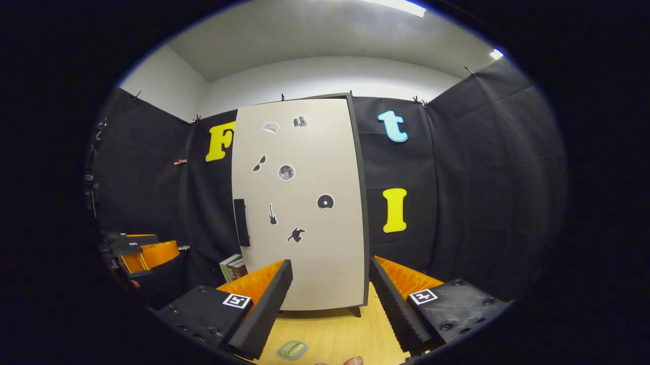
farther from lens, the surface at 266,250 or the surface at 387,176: the surface at 387,176
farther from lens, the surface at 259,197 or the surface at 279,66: the surface at 279,66
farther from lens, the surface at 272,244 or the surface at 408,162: the surface at 408,162
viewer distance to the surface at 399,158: 95.3 centimetres
